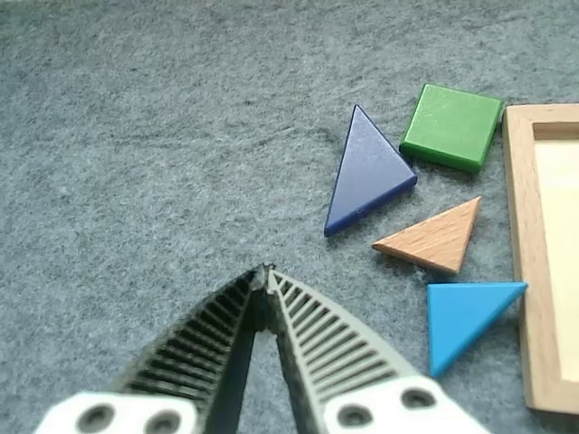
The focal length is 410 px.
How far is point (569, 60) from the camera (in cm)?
18.7
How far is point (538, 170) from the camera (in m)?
0.169
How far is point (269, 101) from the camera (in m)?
0.212
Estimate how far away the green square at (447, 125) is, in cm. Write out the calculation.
Physical size ≈ 3.4 cm
Edge pixels: (412, 115), (492, 138)
Size in the image = √((492 - 412)² + (138 - 115)²) = 83 px
Distance from the camera = focal length · physical size / size in the image = 410 · 3.4 / 83 = 16.8 cm
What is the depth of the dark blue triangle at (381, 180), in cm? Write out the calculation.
Physical size ≈ 3.1 cm
Edge pixels: (339, 170), (410, 188)
Size in the image = √((410 - 339)² + (188 - 170)²) = 73 px
Distance from the camera = focal length · physical size / size in the image = 410 · 3.1 / 73 = 17.4 cm
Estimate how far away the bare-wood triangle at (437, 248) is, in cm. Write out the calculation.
Physical size ≈ 2.2 cm
Edge pixels: (425, 220), (448, 272)
Size in the image = √((448 - 425)² + (272 - 220)²) = 57 px
Distance from the camera = focal length · physical size / size in the image = 410 · 2.2 / 57 = 15.8 cm
